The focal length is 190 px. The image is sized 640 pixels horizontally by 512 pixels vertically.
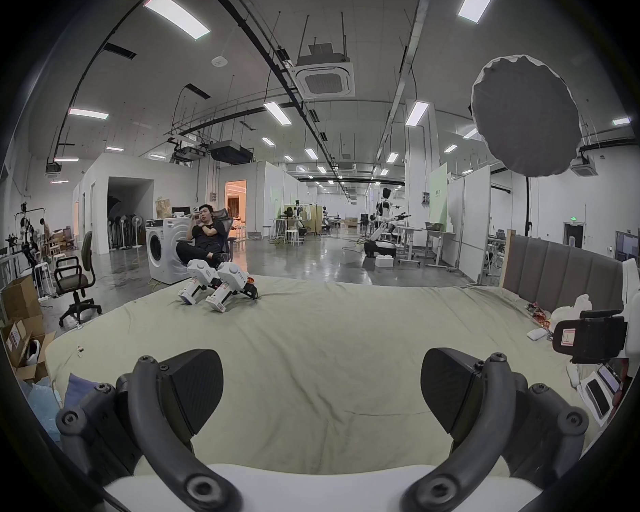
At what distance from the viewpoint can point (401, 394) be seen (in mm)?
317

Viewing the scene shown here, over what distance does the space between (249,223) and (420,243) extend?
5.716 metres

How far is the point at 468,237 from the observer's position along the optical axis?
2603mm

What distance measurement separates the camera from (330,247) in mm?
5211

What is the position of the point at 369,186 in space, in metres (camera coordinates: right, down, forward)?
(1.857, -2.596, 6.792)

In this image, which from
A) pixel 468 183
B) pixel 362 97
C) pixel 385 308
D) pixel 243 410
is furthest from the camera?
pixel 362 97

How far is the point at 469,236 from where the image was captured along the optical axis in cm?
258.7

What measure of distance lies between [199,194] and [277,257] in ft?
16.012

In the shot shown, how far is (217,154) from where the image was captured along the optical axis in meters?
5.635

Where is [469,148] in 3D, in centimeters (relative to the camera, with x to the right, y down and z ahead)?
(545.7, -397.1, 490.7)

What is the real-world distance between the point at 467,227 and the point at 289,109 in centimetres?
547.8

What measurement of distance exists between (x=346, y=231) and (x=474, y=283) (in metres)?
4.996

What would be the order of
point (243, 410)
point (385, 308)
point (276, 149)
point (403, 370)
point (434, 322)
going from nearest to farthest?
point (243, 410) < point (403, 370) < point (434, 322) < point (385, 308) < point (276, 149)

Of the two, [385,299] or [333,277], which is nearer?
[385,299]

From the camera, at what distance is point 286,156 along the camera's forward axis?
7059mm

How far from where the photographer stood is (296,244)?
5.595 metres

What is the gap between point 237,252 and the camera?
4.501 meters

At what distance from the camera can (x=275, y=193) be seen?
684.5 cm

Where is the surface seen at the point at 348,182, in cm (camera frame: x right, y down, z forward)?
(109.0, -278.8, 692.3)

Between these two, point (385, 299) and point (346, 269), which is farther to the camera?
point (346, 269)

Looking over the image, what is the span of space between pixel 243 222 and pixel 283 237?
2017mm

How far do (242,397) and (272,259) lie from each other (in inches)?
147.21
